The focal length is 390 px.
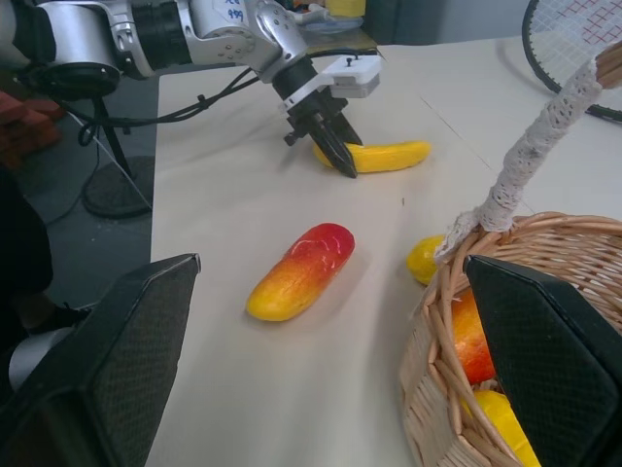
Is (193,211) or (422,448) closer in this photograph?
(422,448)

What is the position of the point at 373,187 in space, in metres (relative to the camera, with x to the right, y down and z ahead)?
(0.071, -0.050, 0.413)

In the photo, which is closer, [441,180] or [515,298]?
[515,298]

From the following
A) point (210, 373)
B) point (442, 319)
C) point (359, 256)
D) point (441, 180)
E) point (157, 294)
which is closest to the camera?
point (157, 294)

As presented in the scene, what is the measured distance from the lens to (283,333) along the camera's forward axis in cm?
29.5

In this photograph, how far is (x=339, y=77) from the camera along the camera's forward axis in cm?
36.3

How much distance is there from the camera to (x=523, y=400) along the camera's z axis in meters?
0.076

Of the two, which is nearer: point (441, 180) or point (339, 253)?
point (339, 253)

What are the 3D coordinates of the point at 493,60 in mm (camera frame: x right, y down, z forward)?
(315, -293, 646)

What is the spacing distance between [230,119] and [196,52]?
16.2 centimetres

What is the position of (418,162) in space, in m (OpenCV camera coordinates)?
(0.128, -0.081, 0.443)

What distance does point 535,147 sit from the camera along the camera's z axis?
18.8 cm

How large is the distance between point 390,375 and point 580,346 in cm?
22.5

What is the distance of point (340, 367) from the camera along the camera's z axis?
0.275 metres

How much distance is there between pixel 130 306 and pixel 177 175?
38.2cm

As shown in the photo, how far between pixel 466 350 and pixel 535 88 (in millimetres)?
519

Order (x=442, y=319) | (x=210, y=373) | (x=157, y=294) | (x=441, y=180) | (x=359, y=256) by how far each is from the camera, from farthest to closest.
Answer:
(x=441, y=180)
(x=359, y=256)
(x=210, y=373)
(x=442, y=319)
(x=157, y=294)

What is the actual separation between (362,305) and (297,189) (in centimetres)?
15.4

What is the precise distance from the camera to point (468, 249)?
0.749 ft

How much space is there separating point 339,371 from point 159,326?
21.9cm

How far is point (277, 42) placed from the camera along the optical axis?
36.5 cm

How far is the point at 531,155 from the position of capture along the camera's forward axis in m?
0.191

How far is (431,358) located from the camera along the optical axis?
18.2 cm
